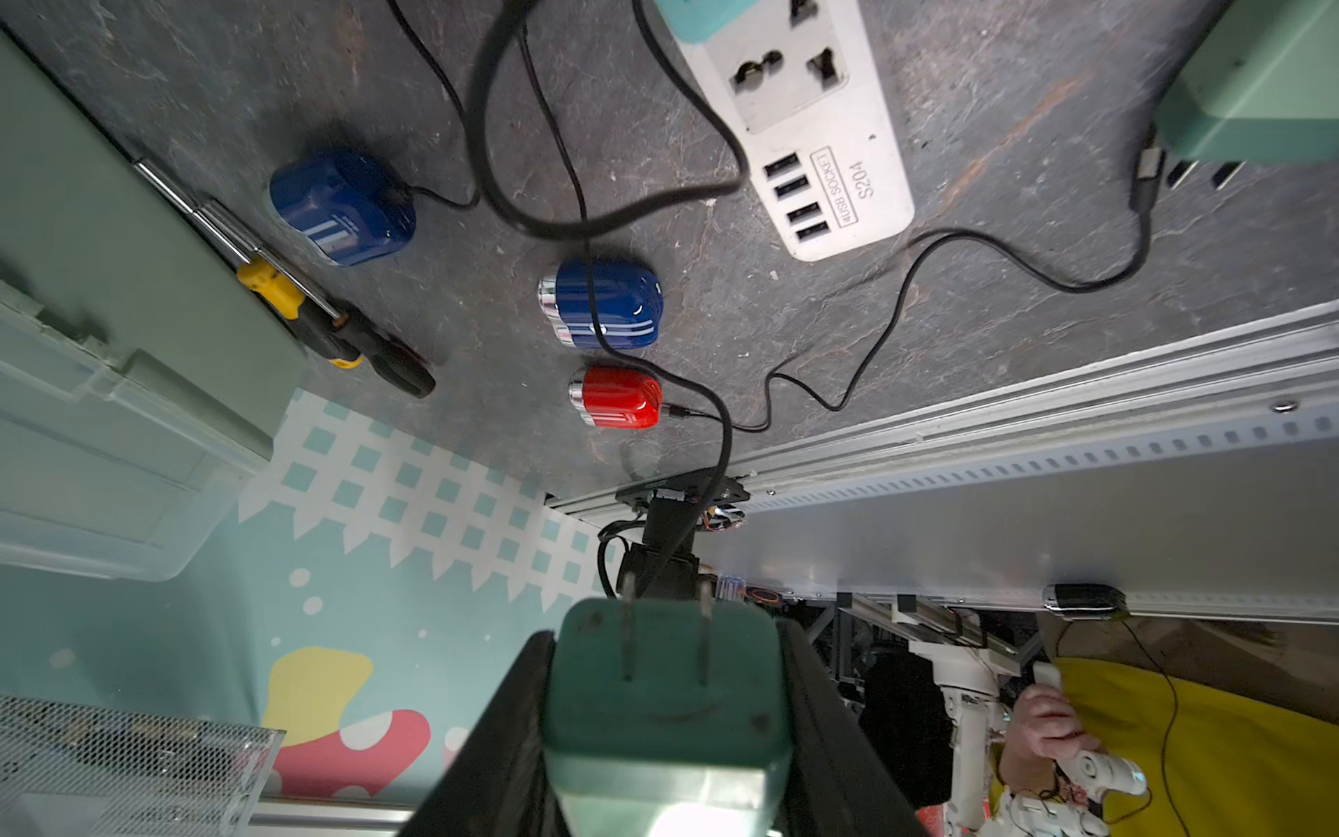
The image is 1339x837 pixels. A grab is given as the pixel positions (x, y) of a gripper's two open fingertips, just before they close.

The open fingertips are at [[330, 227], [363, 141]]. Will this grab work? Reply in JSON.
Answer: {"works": true}

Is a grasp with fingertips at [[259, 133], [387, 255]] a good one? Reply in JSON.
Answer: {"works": true}

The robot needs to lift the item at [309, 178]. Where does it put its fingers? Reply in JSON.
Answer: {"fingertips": [[312, 123], [423, 244]]}

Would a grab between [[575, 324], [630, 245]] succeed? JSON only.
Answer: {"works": true}

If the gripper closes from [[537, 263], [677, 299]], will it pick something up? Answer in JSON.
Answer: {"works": true}

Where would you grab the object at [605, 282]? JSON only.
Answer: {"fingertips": [[534, 262], [674, 319]]}

